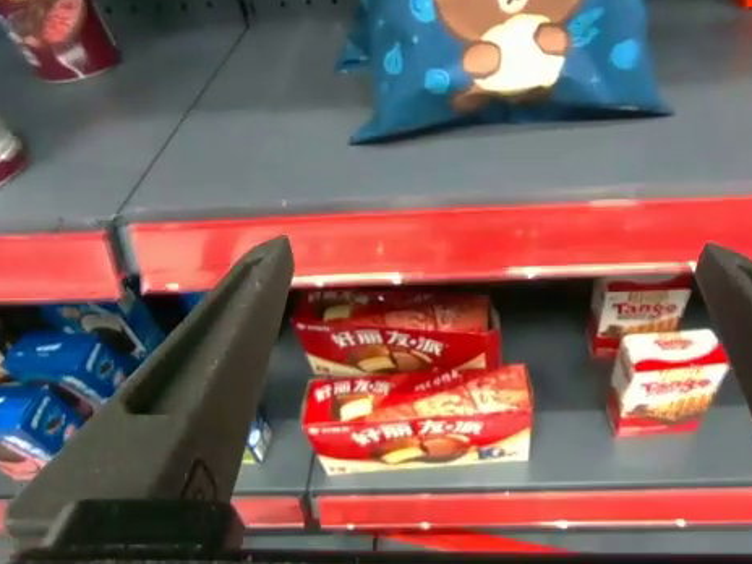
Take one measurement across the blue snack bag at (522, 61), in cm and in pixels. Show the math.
True size ≈ 16.7 cm
Edges: (371, 61), (650, 61)
Size in the image = 650 − 371 = 279 px
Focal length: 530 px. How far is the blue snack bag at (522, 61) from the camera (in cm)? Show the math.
Distance = focal length × true size / size in the image = 530 × 16.7 / 279 = 31.7 cm
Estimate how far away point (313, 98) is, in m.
0.391
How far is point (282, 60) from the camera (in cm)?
44.0
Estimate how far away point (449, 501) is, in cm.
59.8
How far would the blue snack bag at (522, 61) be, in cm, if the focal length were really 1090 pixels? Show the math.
Distance = focal length × true size / size in the image = 1090 × 16.7 / 279 = 65.2 cm
